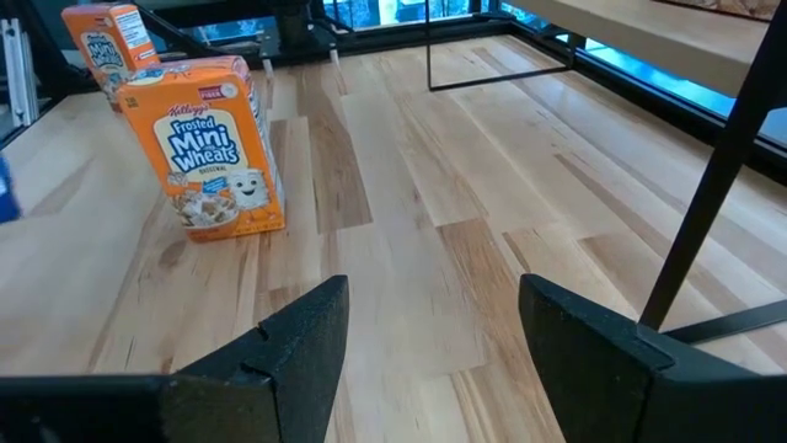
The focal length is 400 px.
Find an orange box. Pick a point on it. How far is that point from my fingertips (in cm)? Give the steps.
Where the fingertips would meet: at (440, 290), depth ≈ 10.9 cm
Orange box: at (189, 100), depth ≈ 24.5 cm
Forward = object depth - fingertip depth = 24.5 - 10.9 = 13.6 cm
Right of the fingertips ≈ -14.2 cm
Down from the fingertips ≈ -9.4 cm
Total distance = √(forward² + right² + down²) = √(13.6² + (-14.2)² + (-9.4)²) = 21.8 cm
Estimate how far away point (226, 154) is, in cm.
27.1
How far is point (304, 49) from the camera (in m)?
0.641
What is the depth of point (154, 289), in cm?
27.3
